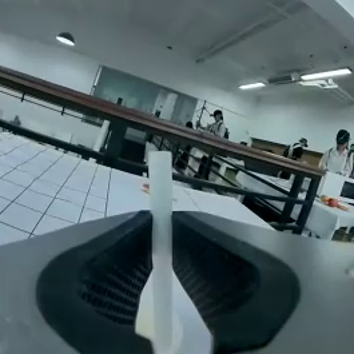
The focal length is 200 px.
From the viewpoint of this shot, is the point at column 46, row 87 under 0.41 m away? No.
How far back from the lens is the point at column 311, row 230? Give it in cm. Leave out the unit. 139.6
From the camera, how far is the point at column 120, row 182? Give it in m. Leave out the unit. 0.654
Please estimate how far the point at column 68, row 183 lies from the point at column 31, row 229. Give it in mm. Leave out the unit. 217
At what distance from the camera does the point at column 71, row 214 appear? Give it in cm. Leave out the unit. 38.8
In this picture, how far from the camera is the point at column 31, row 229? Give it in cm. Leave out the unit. 29.6
